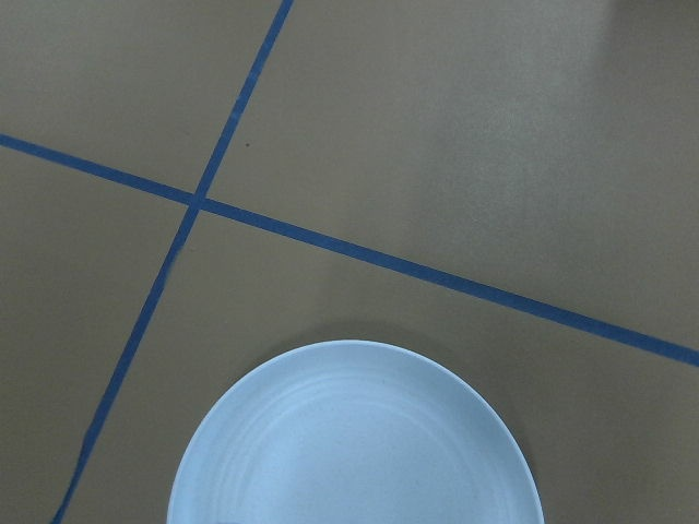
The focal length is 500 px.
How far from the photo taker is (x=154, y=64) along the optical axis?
0.43m

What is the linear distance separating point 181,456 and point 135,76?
1.023 feet

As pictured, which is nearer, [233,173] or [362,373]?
[362,373]

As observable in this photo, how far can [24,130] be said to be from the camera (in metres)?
0.43

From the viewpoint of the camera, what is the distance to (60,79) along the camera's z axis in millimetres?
443

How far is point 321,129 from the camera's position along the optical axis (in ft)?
1.30

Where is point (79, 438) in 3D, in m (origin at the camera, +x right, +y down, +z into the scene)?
(-0.196, 0.128, 0.363)

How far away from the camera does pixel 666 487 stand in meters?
0.31

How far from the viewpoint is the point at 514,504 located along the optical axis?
1.010 ft

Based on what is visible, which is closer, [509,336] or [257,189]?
[509,336]

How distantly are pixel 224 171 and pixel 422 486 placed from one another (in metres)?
0.27

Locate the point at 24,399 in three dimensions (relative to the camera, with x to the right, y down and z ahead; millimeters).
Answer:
(-243, 103, 375)

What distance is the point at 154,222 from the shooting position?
397mm

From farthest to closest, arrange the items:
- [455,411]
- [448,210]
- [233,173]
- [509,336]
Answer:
[233,173]
[448,210]
[509,336]
[455,411]

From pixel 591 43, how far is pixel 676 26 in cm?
6.4

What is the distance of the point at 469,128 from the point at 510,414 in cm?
20.9

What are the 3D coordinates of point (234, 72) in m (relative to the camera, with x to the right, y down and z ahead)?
(-0.097, -0.156, 0.420)

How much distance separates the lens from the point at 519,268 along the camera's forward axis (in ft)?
1.16

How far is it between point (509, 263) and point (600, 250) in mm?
62

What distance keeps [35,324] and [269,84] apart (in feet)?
0.86

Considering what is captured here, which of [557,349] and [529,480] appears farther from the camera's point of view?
[557,349]

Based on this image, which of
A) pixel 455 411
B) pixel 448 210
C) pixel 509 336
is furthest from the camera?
pixel 448 210

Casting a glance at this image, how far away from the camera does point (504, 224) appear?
363 millimetres
